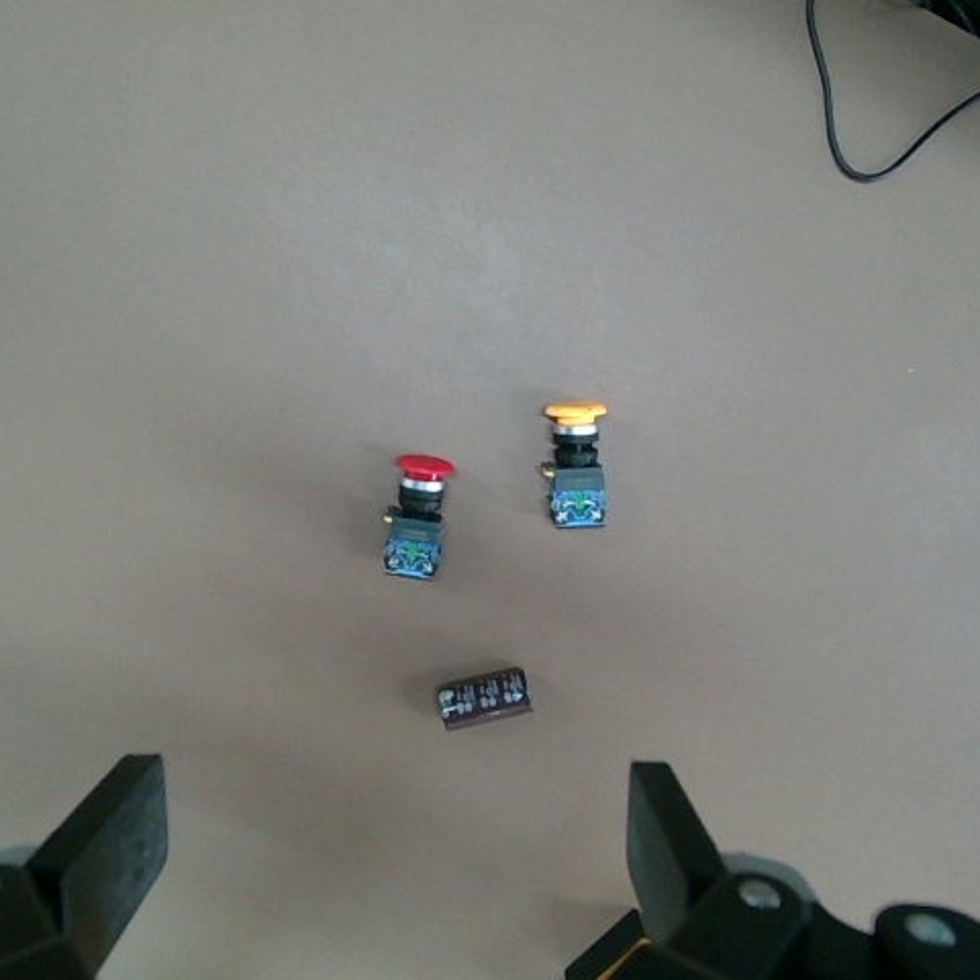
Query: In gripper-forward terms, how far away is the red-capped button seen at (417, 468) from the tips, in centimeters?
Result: ~35.3 cm
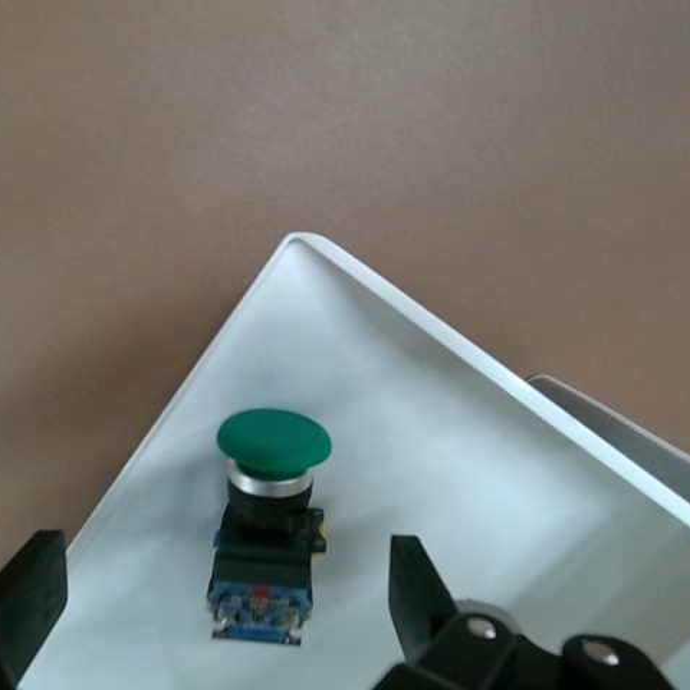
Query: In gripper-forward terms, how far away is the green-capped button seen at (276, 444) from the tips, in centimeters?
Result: ~3.3 cm
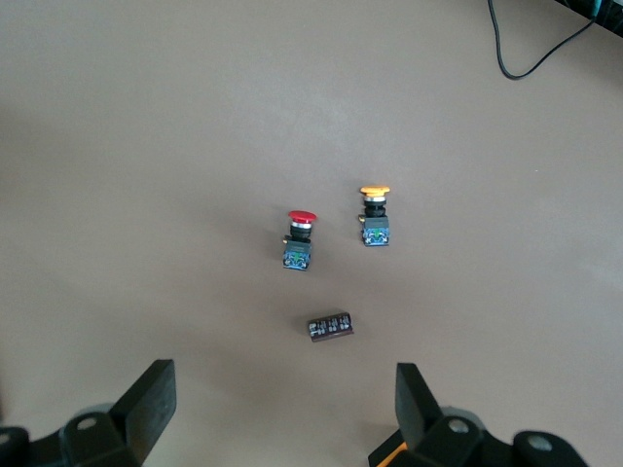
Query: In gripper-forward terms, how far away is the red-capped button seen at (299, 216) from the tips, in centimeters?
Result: ~35.4 cm
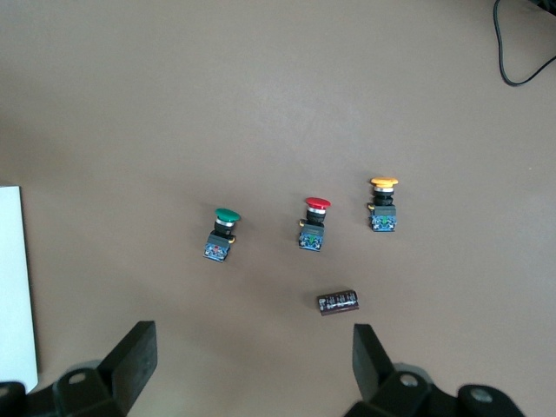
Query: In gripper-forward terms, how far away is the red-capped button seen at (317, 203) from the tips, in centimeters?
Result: ~35.0 cm
